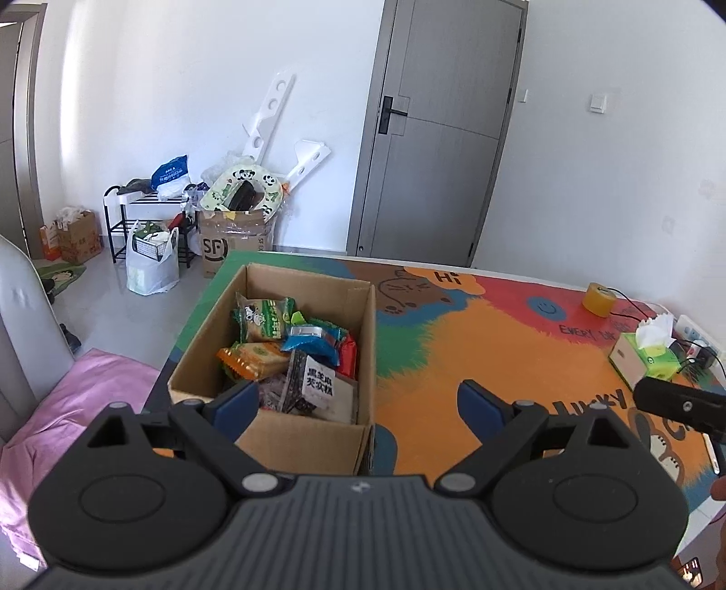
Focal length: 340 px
Operator: How far from the camera would you say the surface at [135, 316] is in centimeters? Reply in plain English.
Robot: The depth is 146.6 centimeters.
Operator: Can you tell how far the surface at [586, 115] is from the camera in centimeters? Reply in plain English.
Robot: Looks like 103.7 centimeters.
Operator: Between the surface at [135, 316] and the surface at [179, 245], how far is it in centimeters? Reply in plain English.
Robot: It's about 54.7 centimeters.
Operator: Taking depth into account, what's the distance between the surface at [586, 115] and the surface at [408, 354] in centimeters? Reply in plain English.
Robot: About 140.0 centimeters, straight-line.
Operator: Which is nearer to us in this shot, the surface at [179, 245] or the surface at [398, 15]? Reply in plain English.
Robot: Should be the surface at [398, 15].
Operator: how far away is the surface at [497, 360] from the camera in this shot
Measure in centimeters. Reply in plain English.
Robot: Close to 45.7 centimeters.
